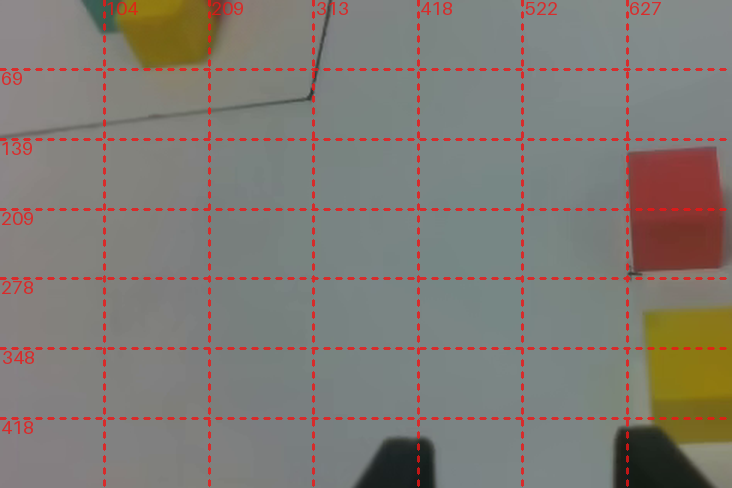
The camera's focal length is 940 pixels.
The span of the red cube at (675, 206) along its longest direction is two inches.
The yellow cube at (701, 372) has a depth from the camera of fourteen inches.
